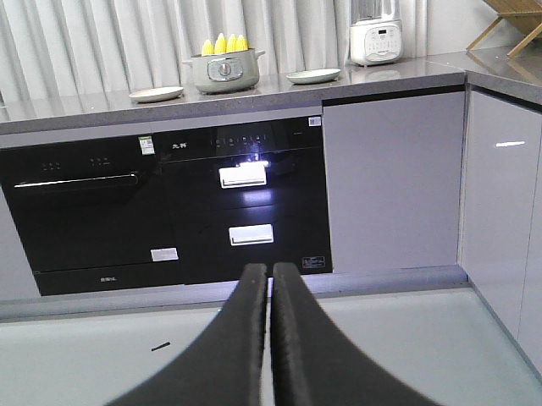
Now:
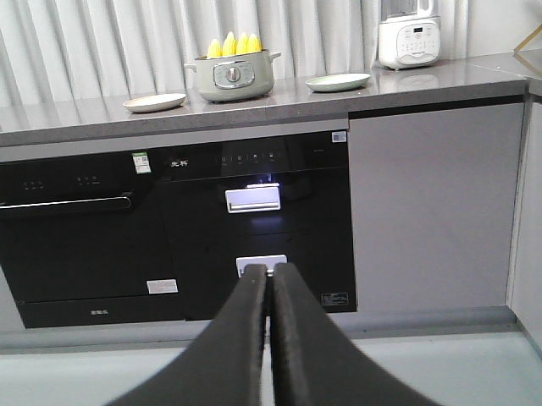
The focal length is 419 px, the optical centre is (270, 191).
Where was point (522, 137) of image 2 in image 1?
[465, 120]
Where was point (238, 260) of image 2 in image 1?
[231, 229]
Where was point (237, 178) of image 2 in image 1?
[229, 158]
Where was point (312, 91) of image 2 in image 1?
[292, 84]
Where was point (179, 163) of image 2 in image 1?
[179, 145]
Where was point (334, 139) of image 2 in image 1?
[310, 124]
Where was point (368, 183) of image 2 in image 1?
[340, 160]
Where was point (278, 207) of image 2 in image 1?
[264, 183]
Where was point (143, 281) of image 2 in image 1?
[148, 249]
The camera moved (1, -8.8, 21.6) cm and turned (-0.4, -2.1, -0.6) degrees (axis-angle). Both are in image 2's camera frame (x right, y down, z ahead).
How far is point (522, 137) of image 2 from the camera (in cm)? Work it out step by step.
Same point in image 1: (465, 120)
Lens distortion: small
Without the rotation = (465, 120) rotated by (0.4, 2.1, 0.6) degrees = (485, 118)
Disparity in x = 485 − 522 = -37 px
Pixels from centre = 485 − 270 = 215 px
Depth = (focal length × move right − pixels from centre × move ahead) ÷ disparity = (419 × 1 − 215 × 21.6) ÷ (-37) = (419 − 4644) ÷ (-37) = -4225 ÷ (-37) = 114.2 cm
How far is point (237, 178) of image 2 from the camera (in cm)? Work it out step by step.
Same point in image 1: (229, 158)
Lens distortion: small
Without the rotation = (229, 158) rotated by (0.4, 2.1, 0.6) degrees = (245, 155)
Disparity in y = 155 − 178 = -23 px
Pixels from centre = 155 − 191 = -36 px
Depth = (focal length × move down − pixels from centre × move ahead) ÷ disparity = (419 × (-8.8) − (-36) × 21.6) ÷ (-23) = (-3687.2 − (-777.6)) ÷ (-23) = -2909.6 ÷ (-23) = 126.5 cm
